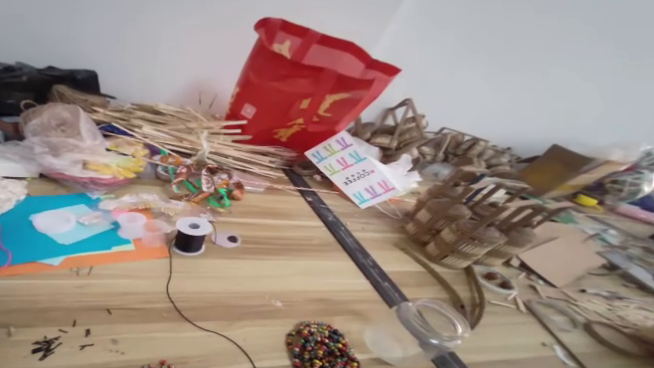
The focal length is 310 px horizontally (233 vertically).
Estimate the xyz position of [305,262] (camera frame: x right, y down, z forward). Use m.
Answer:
(-0.033, 0.191, 0.569)

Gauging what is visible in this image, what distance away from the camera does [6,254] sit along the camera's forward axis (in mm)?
319

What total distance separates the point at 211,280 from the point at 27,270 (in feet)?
0.897

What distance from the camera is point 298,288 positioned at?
1.624 ft

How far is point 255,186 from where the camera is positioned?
79.9cm

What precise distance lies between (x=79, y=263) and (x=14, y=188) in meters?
0.261

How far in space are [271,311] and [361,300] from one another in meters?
0.168

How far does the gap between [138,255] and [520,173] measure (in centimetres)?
163.7

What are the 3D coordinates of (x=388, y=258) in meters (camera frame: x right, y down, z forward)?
(0.127, 0.208, 0.697)

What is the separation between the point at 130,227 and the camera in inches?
18.05

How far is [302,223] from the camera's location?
71.3 cm

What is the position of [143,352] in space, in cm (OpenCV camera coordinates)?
(-20.1, 25.8, 27.5)

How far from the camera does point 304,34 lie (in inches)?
30.95

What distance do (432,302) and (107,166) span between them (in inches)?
25.45

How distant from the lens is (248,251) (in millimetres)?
541

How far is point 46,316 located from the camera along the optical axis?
10.36 inches

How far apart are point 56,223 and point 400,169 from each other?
95.0cm

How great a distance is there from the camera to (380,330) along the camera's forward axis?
0.474 m
